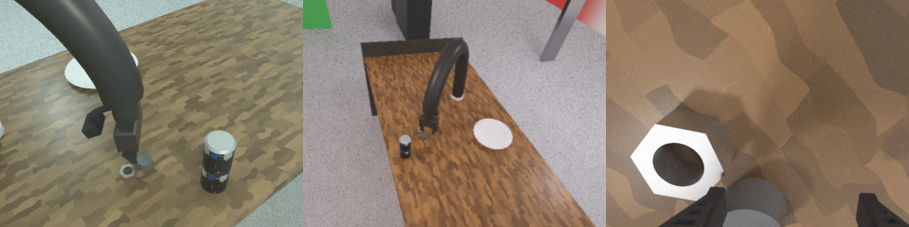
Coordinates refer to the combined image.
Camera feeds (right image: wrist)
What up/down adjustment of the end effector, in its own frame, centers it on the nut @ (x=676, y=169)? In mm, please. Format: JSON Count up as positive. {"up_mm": 5}
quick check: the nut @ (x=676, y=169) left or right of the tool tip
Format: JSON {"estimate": "left"}
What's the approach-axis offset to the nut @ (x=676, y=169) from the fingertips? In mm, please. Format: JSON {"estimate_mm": 13}
